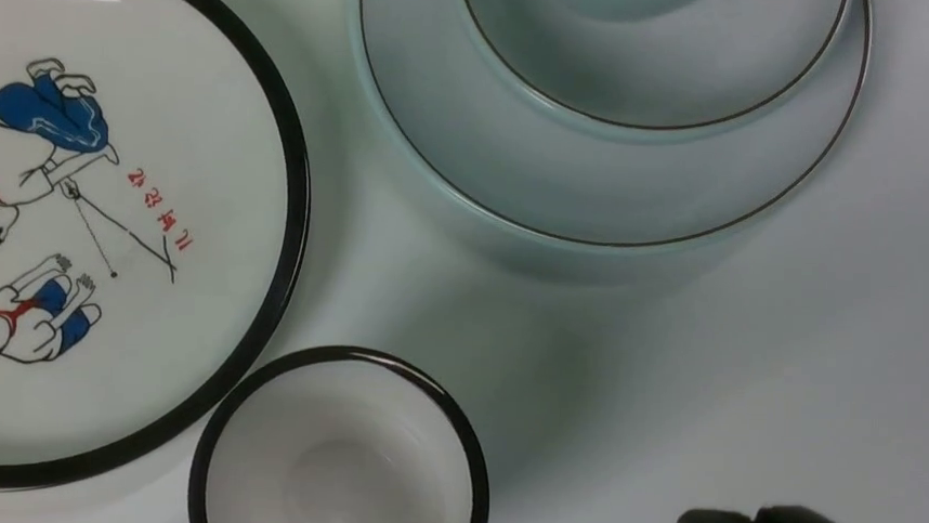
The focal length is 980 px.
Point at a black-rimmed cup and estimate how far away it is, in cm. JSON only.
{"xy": [337, 473], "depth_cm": 31.5}
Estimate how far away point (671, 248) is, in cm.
32.7
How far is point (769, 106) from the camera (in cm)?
30.7
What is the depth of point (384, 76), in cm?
33.6
